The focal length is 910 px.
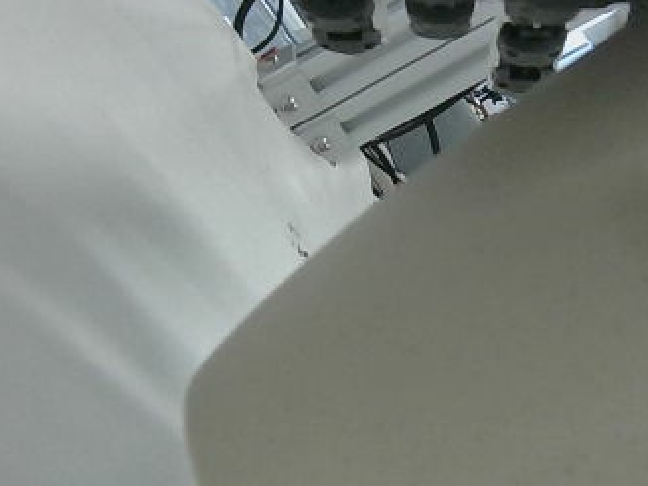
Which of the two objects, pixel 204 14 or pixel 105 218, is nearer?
pixel 105 218

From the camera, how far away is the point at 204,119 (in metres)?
0.40

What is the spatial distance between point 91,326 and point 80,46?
0.397ft

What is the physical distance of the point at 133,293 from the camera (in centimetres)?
27.2

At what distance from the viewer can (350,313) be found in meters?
0.12

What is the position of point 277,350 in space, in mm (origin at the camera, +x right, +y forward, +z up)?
(-6, 127, -15)

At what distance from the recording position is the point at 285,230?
0.43 m

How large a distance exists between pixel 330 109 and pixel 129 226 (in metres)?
0.24

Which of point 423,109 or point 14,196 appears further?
point 423,109

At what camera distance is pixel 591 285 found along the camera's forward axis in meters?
0.10

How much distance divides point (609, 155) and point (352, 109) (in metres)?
0.41

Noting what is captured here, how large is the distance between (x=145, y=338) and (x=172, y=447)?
0.108 ft

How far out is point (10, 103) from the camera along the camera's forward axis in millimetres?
263

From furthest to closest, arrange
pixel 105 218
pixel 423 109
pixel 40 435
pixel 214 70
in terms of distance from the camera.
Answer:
pixel 423 109
pixel 214 70
pixel 105 218
pixel 40 435

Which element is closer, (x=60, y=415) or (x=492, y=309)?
(x=492, y=309)

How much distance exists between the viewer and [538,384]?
0.11 m

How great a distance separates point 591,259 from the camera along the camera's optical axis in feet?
0.34

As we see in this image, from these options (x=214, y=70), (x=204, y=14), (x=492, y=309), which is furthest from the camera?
(x=204, y=14)

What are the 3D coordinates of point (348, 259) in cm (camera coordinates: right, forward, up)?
(0.3, 12.4, -0.2)

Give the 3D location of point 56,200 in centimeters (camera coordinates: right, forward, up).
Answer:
(-7.2, 25.9, 1.2)

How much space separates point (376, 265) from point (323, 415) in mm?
21

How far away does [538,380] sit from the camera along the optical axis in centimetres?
10.7

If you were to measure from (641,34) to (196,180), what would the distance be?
0.884 feet
